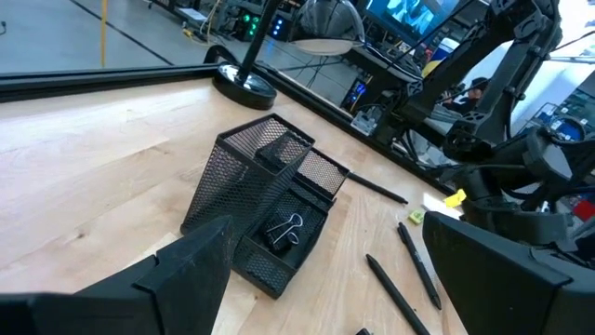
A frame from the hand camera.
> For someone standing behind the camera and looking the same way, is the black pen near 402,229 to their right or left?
right
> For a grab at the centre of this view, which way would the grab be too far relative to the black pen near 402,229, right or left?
left
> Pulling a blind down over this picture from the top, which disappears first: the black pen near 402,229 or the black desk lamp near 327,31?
the black desk lamp
